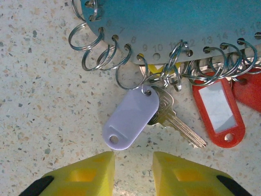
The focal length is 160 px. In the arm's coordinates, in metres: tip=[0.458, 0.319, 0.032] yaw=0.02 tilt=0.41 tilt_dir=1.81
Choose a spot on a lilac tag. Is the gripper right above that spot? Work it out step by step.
Lilac tag: pixel (130, 118)
Spot straight below the gripper: (135, 149)
Gap right in the picture ≈ -0.004 m
Gap up in the picture ≈ 0.021 m
Picture right, in the arm's axes = (cos(yaw), sin(yaw)) = (cos(0.02), sin(0.02)) = (1.000, 0.020)
Picture up, in the arm's axes = (-sin(yaw), cos(yaw)) = (-0.020, 1.000)
Move = gap right * picture right + gap up * picture up = -0.004 * (1.000, 0.020) + 0.021 * (-0.020, 1.000) = (-0.004, 0.021) m
Target = tip + move = (0.458, 0.319) + (-0.004, 0.021) = (0.454, 0.340) m
Length of the move = sqrt((-0.004)^2 + 0.021^2) = 0.021 m
Lined up (within 0.02 m)? 0.021 >= 0.02, so no
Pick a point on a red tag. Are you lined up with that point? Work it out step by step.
Red tag: pixel (218, 110)
Spot straight below the gripper: (135, 149)
Gap right in the picture ≈ 0.052 m
Gap up in the picture ≈ 0.027 m
Picture right, in the arm's axes = (cos(yaw), sin(yaw)) = (cos(0.02), sin(0.02)) = (1.000, 0.020)
Picture up, in the arm's axes = (-sin(yaw), cos(yaw)) = (-0.020, 1.000)
Move = gap right * picture right + gap up * picture up = 0.052 * (1.000, 0.020) + 0.027 * (-0.020, 1.000) = (0.051, 0.028) m
Target = tip + move = (0.458, 0.319) + (0.051, 0.028) = (0.509, 0.347) m
Length of the move = sqrt(0.051^2 + 0.028^2) = 0.058 m
Lined up (within 0.02 m)? 0.058 >= 0.02, so no
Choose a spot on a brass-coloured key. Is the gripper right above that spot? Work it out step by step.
Brass-coloured key: pixel (175, 122)
Spot straight below the gripper: (135, 149)
Gap right in the picture ≈ 0.026 m
Gap up in the picture ≈ 0.018 m
Picture right, in the arm's axes = (cos(yaw), sin(yaw)) = (cos(0.02), sin(0.02)) = (1.000, 0.020)
Picture up, in the arm's axes = (-sin(yaw), cos(yaw)) = (-0.020, 1.000)
Move = gap right * picture right + gap up * picture up = 0.026 * (1.000, 0.020) + 0.018 * (-0.020, 1.000) = (0.026, 0.019) m
Target = tip + move = (0.458, 0.319) + (0.026, 0.019) = (0.484, 0.338) m
Length of the move = sqrt(0.026^2 + 0.019^2) = 0.032 m
Lined up (within 0.02 m)? 0.032 >= 0.02, so no
